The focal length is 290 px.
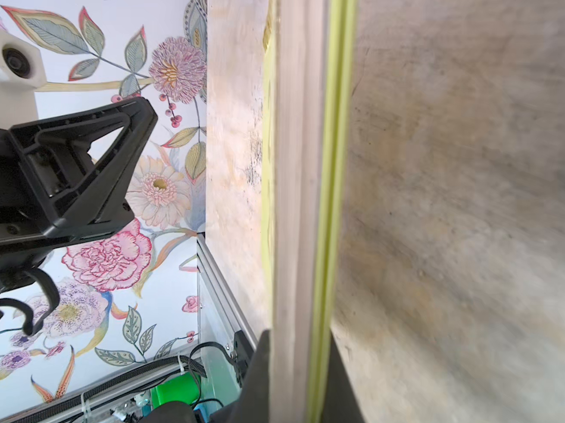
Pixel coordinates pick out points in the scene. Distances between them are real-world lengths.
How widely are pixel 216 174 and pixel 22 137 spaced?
256mm

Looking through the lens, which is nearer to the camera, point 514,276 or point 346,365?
point 514,276

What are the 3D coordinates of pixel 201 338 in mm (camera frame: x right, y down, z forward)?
(-172, 248, 636)

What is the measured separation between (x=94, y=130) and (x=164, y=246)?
0.406m

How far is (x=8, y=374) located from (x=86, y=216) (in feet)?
1.770

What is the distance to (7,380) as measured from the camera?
511 mm

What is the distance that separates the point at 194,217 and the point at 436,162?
48.4 centimetres

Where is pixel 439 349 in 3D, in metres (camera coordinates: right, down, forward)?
(0.080, 0.065, 0.152)

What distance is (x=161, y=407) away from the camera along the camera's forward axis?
0.323 meters

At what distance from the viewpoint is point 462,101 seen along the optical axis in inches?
4.74

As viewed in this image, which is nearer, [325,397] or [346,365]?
[325,397]

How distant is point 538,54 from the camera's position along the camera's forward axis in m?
0.097

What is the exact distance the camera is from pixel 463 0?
112mm

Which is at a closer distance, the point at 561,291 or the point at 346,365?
the point at 561,291

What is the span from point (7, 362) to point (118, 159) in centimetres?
54.9

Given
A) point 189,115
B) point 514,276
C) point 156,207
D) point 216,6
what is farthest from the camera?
point 156,207

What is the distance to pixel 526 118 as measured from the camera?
10.3cm

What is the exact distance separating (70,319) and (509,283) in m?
0.632

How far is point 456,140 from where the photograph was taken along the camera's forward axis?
0.412ft

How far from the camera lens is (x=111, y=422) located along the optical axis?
0.588 metres

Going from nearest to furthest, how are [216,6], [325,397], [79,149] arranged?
[325,397]
[79,149]
[216,6]

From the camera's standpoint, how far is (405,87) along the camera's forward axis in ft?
0.464

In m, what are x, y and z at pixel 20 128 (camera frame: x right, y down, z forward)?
(-0.150, -0.045, 0.164)
